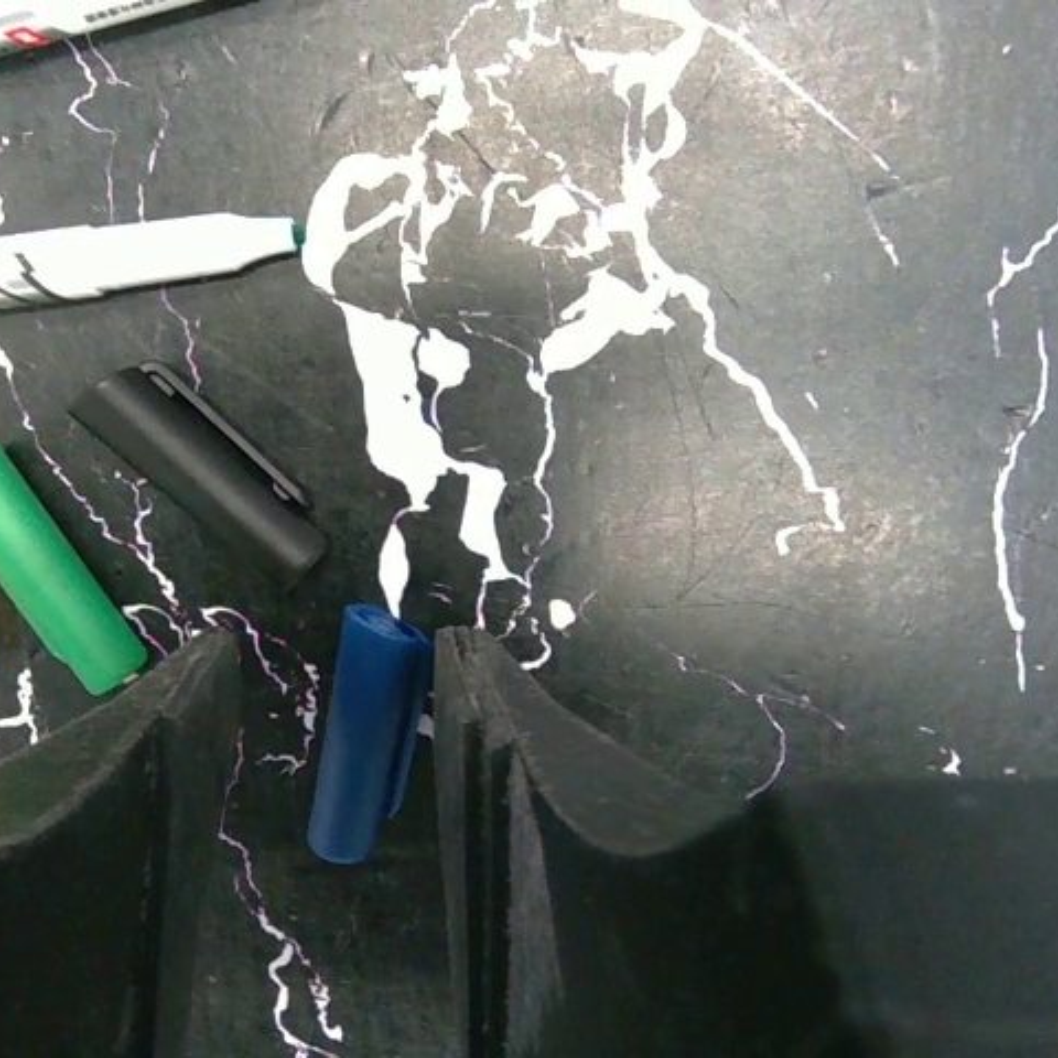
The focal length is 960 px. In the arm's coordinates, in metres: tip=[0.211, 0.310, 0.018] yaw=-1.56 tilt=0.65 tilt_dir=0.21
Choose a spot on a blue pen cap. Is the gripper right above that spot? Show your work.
Blue pen cap: pixel (382, 666)
Where the gripper would land: (334, 648)
Error right in the picture ≈ 0.008 m
Error up in the picture ≈ -0.001 m
Picture right, in the arm's axes = (cos(yaw), sin(yaw)) = (cos(-1.56), sin(-1.56)) = (0.011, -1.000)
Picture up, in the arm's axes = (-sin(yaw), cos(yaw)) = (1.000, 0.011)
Move = error right × picture right + error up × picture up = 0.008 × (0.011, -1.000) + (-0.001) × (1.000, 0.011) = (-0.001, -0.008) m
Goal = tip + move = (0.211, 0.310) + (-0.001, -0.008) = (0.210, 0.302) m
Length of the move = √((-0.001)² + (-0.008)²) = 0.008 m
Lined up (within 0.02 m)? 0.008 < 0.02, so yes
